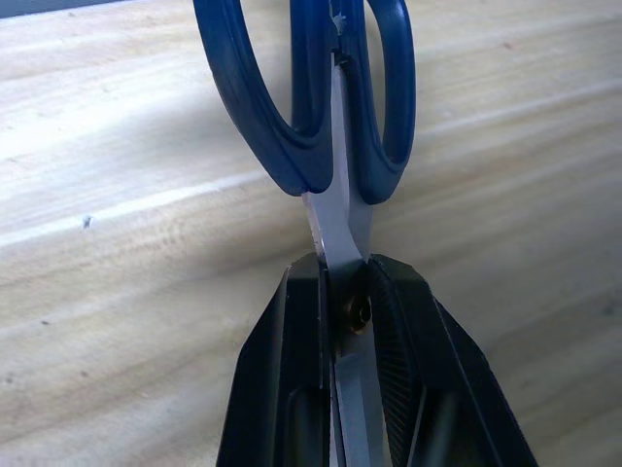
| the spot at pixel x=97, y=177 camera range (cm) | 13.6 |
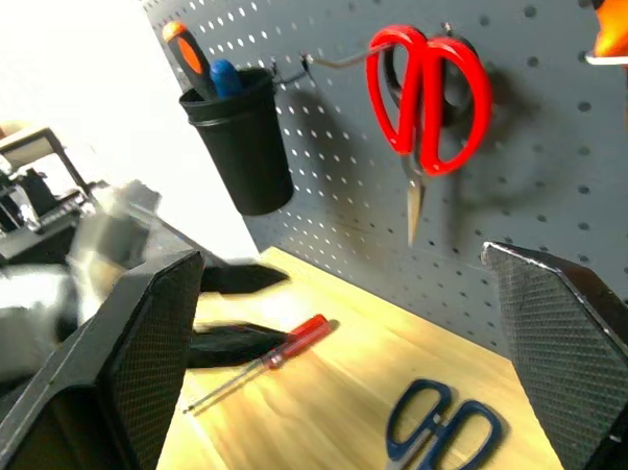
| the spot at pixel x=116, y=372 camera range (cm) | 6.0 |
